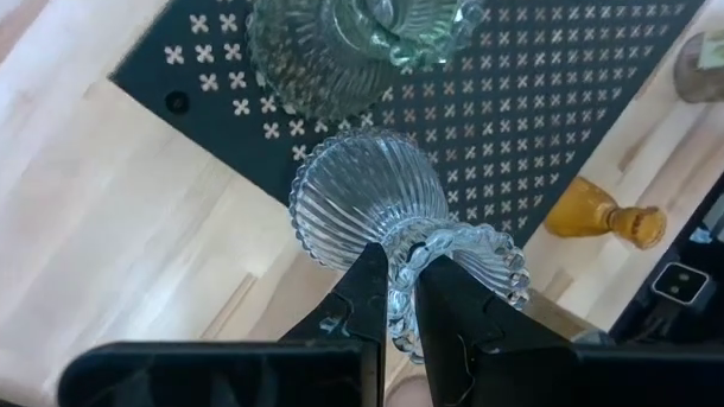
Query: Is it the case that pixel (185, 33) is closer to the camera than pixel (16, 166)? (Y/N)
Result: Y
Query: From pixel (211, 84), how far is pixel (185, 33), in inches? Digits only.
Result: 0.8
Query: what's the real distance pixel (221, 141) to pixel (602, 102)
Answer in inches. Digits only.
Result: 8.5
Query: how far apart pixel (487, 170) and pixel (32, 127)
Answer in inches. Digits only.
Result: 11.6
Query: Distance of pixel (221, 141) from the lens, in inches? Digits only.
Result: 6.5
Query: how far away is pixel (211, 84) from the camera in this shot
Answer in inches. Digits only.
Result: 6.3
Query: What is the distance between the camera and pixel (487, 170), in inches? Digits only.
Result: 8.4
